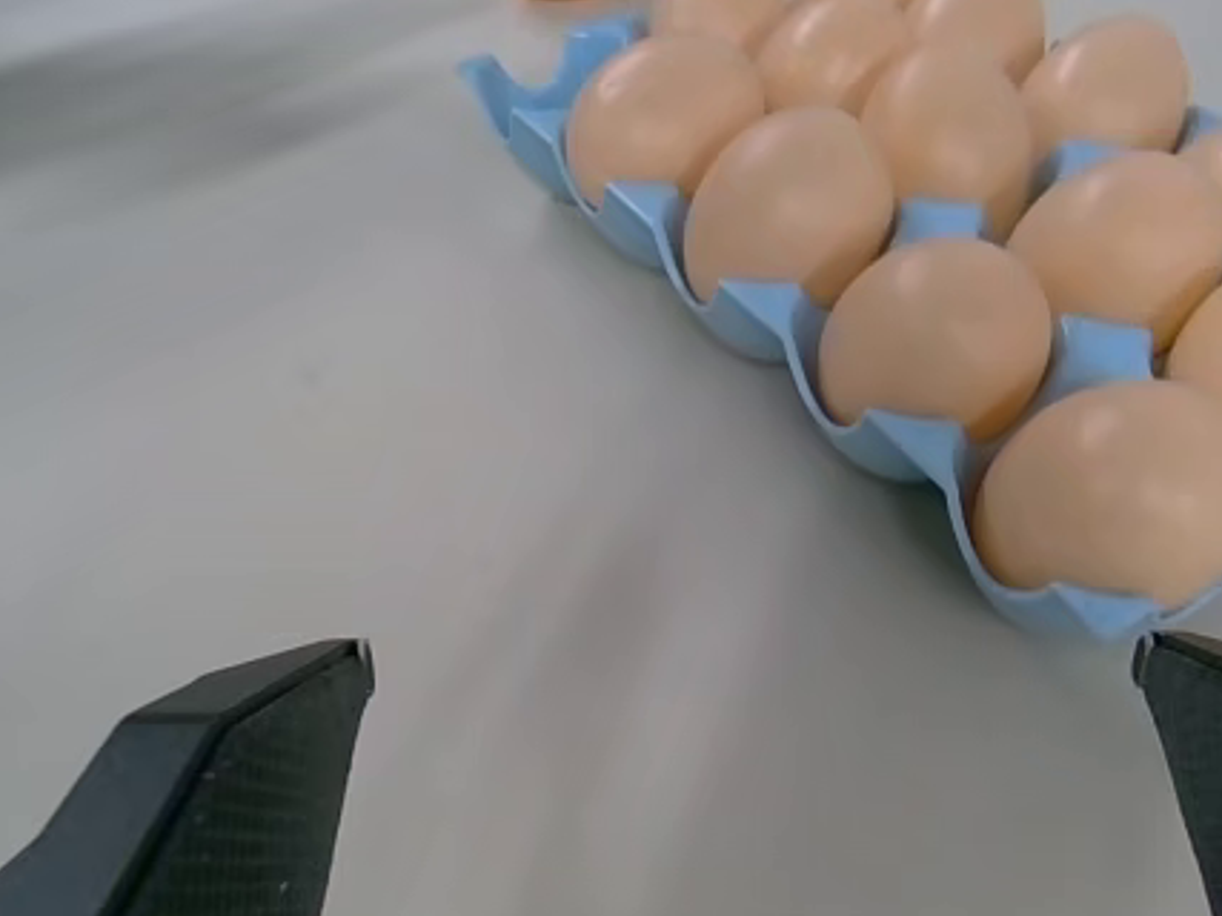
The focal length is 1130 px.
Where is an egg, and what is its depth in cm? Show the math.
Position in the image: (1123, 488)
Opposite edges: (1104, 591), (1133, 381)
Span in the image = √((1133 - 1104)² + (591 - 381)²) = 212 px
True span ≈ 3.7 cm
Distance = focal length · true span / span in the image = 1130 · 3.7 / 212 = 19.7 cm
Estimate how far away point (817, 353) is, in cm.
22.7
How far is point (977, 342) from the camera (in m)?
0.202
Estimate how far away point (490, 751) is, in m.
0.192
